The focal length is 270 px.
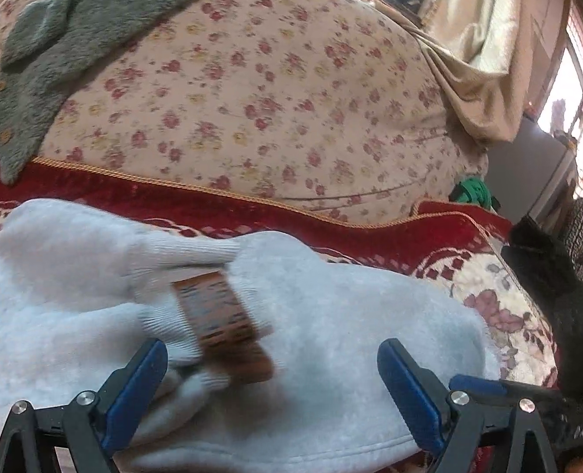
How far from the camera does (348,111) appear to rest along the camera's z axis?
1.690 ft

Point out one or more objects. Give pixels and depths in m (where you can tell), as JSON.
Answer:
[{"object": "light grey fleece pants", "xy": [341, 320], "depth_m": 0.216}, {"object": "red patterned blanket", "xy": [428, 241], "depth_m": 0.517}, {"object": "grey-green fleece garment", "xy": [68, 48]}, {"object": "floral quilt", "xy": [252, 101], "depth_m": 0.424}]

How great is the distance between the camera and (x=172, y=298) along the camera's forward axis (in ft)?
0.468

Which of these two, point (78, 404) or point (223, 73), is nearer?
point (78, 404)

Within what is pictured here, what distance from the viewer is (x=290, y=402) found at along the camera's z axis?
165 millimetres

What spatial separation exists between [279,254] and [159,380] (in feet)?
0.613

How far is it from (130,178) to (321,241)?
0.337 meters

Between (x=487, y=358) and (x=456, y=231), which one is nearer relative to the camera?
(x=487, y=358)

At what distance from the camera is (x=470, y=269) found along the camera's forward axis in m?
0.442

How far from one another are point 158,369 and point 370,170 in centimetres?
53.0

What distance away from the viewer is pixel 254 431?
0.141 metres

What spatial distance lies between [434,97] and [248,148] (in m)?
0.502

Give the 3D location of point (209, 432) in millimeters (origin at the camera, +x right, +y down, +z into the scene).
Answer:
(-45, 111, 118)

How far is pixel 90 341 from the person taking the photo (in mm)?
101

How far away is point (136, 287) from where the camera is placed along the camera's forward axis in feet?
0.455

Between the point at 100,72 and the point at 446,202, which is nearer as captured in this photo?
the point at 100,72

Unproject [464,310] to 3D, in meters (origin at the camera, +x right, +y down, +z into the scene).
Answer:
(0.219, 0.086, 0.277)

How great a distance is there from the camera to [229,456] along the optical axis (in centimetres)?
11.1
